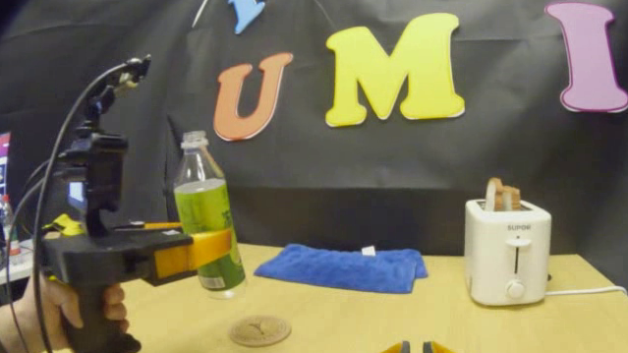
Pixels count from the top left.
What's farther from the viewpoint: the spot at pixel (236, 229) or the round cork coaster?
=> spot at pixel (236, 229)
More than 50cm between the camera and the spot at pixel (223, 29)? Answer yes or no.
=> Yes
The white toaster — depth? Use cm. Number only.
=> 39.1
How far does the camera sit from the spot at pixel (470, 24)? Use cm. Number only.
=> 63.5
